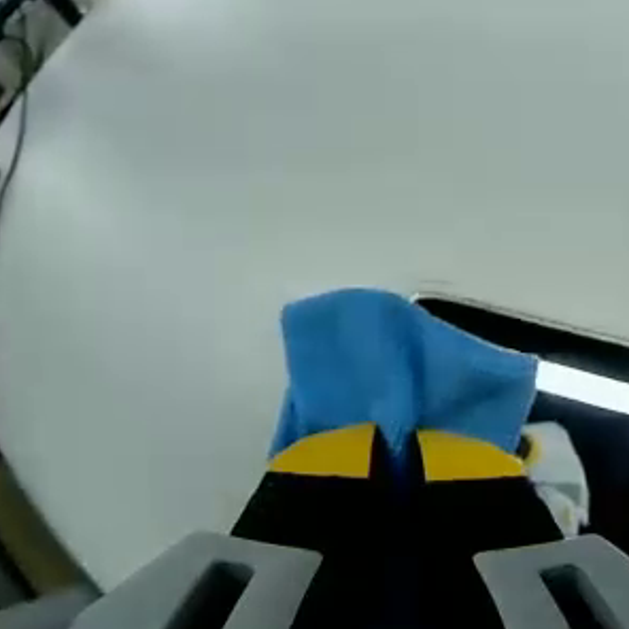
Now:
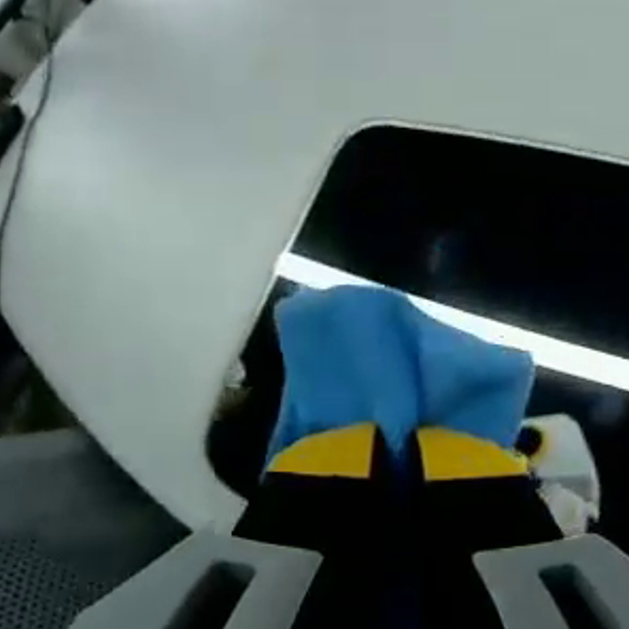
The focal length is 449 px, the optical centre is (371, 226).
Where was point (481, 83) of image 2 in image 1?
[559, 236]
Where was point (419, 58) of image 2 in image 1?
[478, 187]
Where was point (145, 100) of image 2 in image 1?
[127, 191]
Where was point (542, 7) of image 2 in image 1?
[625, 115]
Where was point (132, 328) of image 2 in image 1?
[141, 501]
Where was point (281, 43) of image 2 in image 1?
[292, 136]
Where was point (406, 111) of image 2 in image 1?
[466, 273]
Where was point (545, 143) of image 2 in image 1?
out of view
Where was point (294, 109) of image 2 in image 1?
[316, 247]
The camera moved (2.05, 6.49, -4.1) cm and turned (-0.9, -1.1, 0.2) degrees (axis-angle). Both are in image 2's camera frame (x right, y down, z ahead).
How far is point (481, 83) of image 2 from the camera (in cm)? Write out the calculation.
Match in image 1: (559, 236)
Lens distortion: too large to triangulate
Depth by eye ~ 18.9 cm
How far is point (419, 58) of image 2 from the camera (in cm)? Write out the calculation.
Match in image 1: (478, 187)
Lens distortion: too large to triangulate
Depth by eye ~ 20.9 cm
